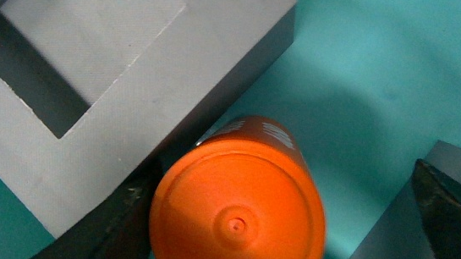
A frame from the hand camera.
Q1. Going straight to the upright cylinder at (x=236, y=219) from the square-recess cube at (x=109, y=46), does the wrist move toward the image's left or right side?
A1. right

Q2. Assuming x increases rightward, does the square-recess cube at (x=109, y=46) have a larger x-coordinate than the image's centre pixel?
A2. no

